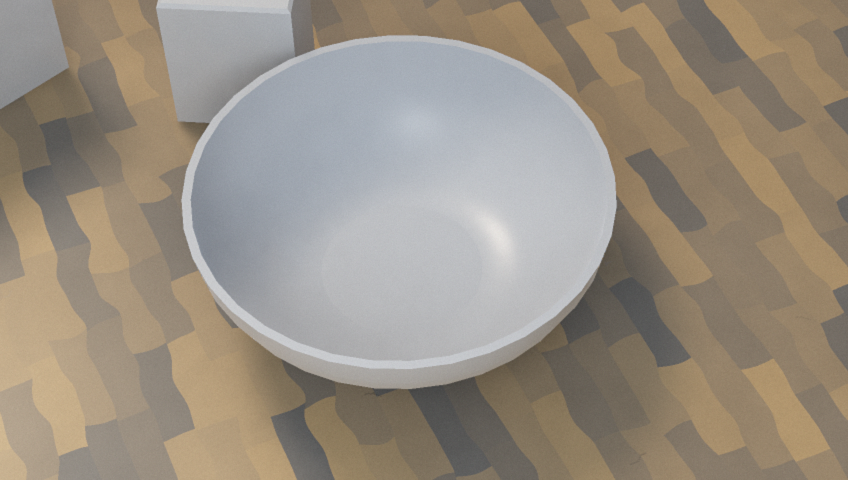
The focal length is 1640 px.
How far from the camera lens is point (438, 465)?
536 mm

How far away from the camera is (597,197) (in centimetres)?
55.8

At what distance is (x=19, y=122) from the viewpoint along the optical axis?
0.633 meters

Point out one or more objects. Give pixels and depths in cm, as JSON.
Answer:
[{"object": "block", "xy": [227, 47], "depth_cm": 59.6}]

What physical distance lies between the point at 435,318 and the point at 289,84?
0.100 m

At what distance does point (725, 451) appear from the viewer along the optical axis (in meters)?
0.538

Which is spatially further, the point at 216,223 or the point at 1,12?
the point at 1,12

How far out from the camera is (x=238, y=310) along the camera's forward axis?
51.7 centimetres

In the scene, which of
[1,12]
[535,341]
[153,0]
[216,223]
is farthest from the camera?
[153,0]

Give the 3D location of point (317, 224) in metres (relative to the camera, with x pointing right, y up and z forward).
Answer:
(-0.038, 0.006, 0.593)

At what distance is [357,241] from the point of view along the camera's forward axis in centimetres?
58.9

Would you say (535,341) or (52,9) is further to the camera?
(52,9)

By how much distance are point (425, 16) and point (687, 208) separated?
14.0cm

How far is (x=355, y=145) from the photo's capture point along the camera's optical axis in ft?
1.982

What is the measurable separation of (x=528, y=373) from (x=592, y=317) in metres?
0.033

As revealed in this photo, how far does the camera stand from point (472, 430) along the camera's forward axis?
54.4 cm

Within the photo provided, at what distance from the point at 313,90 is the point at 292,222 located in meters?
0.048

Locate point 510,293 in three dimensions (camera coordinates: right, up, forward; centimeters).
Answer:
(3.0, -1.9, 57.2)
